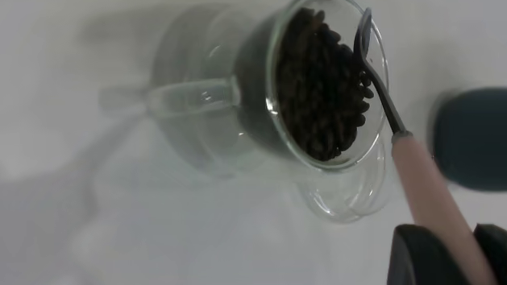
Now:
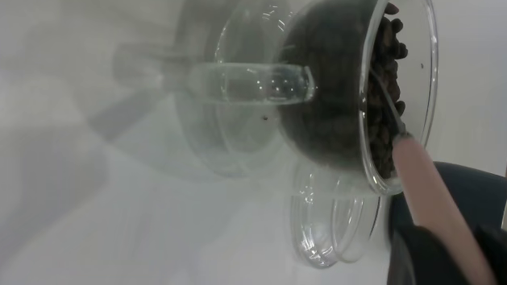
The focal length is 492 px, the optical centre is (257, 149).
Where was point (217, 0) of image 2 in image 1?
[163, 35]
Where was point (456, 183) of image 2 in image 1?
[492, 106]
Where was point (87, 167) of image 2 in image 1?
[84, 204]
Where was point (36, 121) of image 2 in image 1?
[32, 184]
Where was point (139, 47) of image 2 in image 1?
[100, 102]
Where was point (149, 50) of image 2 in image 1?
[110, 100]
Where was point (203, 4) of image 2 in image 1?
[150, 44]
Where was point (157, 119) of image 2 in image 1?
[136, 150]
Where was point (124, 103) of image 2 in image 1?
[101, 147]
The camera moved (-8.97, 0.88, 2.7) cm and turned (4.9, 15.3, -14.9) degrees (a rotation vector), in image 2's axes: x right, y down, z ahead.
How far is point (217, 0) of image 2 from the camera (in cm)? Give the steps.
Match in image 1: (163, 35)
Lens distortion: small
Corrected for the turn = (163, 35) rotated by (-4.9, -15.3, 14.9) degrees = (51, 32)
Parallax in x = 51 - 217 = -166 px
Pixels from centre = 51 - 257 = -206 px
Depth = (focal length * move right - pixels from centre * move ahead) / parallax = (492 * (-8.97) - (-206) * 2.7) / (-166) = (-4413.24 - (-556.2)) / (-166) = -3857.04 / (-166) = 23.2 cm
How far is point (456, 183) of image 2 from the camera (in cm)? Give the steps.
Match in image 1: (492, 106)
Lens distortion: small
Corrected for the turn = (492, 106) rotated by (-4.9, -15.3, 14.9) degrees = (345, 190)
Parallax in x = 345 - 456 = -111 px
Pixels from centre = 345 - 257 = 88 px
Depth = (focal length * move right - pixels from centre * move ahead) / parallax = (492 * (-8.97) - 88 * 2.7) / (-111) = (-4413.24 - 237.6) / (-111) = -4650.84 / (-111) = 41.9 cm
